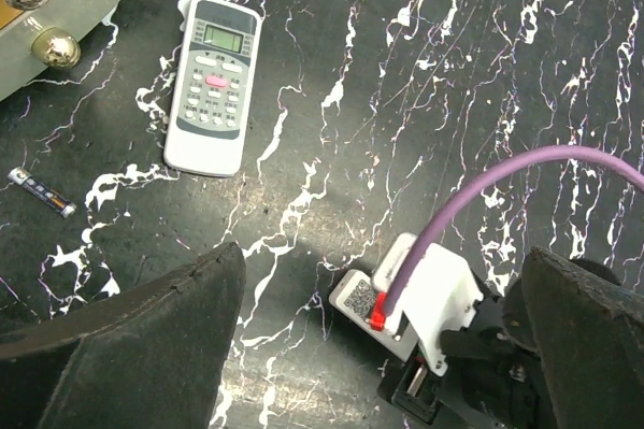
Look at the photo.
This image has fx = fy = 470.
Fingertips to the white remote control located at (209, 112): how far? Approximately 249 mm.
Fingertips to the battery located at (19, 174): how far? Approximately 288 mm.
